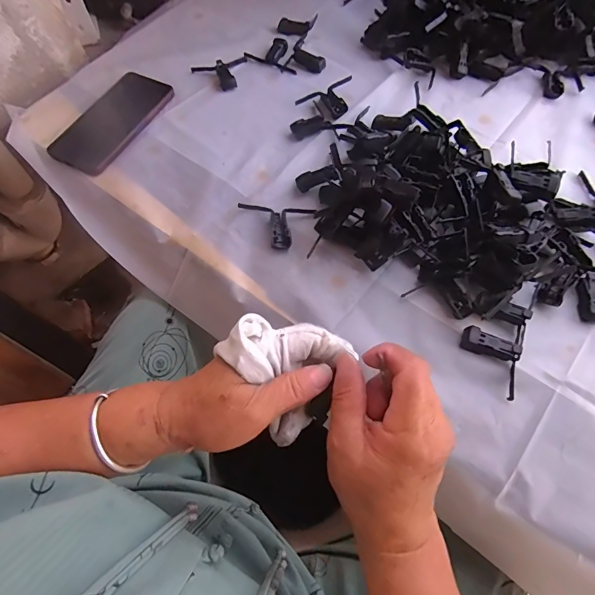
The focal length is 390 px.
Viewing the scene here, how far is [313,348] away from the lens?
256 millimetres

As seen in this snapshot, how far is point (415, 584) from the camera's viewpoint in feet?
0.727

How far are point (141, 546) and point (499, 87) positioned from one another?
0.620m

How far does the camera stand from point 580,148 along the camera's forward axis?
1.541ft

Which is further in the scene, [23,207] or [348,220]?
[23,207]

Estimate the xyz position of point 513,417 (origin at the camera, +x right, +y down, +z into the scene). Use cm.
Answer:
(18.4, 10.2, 33.0)

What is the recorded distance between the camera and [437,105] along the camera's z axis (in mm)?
504

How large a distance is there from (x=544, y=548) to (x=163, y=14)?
794mm

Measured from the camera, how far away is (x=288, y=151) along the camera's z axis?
471mm

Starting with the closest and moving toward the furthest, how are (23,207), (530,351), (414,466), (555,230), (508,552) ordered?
1. (414,466)
2. (508,552)
3. (530,351)
4. (555,230)
5. (23,207)

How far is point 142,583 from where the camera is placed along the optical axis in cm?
20.7

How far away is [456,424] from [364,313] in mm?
125

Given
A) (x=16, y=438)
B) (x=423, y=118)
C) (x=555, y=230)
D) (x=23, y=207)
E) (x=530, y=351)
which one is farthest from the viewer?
(x=23, y=207)

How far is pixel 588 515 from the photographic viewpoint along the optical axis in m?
0.296

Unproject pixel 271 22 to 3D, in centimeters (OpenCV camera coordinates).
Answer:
(-3.8, -40.8, 57.7)

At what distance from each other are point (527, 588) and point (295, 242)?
1.183 feet

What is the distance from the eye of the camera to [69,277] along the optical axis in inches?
34.53

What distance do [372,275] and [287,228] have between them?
10.1cm

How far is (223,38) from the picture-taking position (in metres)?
0.566

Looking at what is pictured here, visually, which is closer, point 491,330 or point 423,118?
point 491,330

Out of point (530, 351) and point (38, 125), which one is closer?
point (530, 351)

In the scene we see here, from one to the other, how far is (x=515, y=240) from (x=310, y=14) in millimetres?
475

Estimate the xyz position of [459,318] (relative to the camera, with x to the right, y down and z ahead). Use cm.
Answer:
(15.4, 2.0, 37.0)
